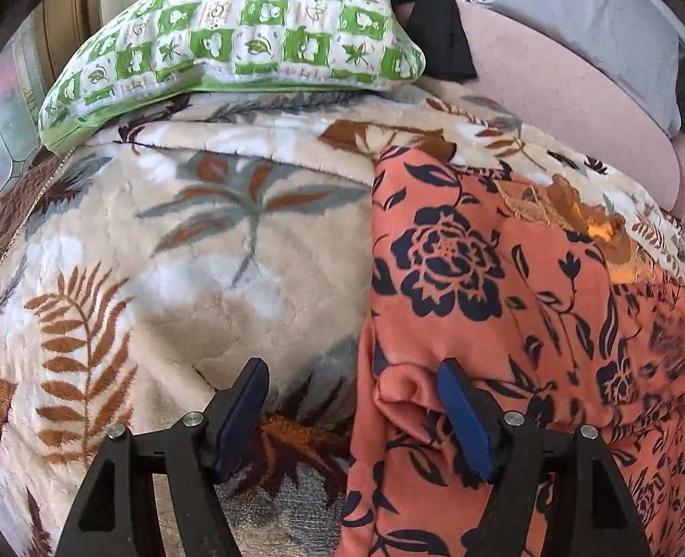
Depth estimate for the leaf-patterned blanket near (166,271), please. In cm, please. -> roughly 15.5 cm
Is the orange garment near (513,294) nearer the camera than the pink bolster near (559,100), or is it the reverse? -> the orange garment
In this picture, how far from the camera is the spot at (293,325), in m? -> roughly 0.147 m
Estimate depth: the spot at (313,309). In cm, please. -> roughly 15.3 cm
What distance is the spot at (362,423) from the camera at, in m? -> roughly 0.113 m
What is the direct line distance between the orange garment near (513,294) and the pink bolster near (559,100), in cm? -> roughly 41.4 cm
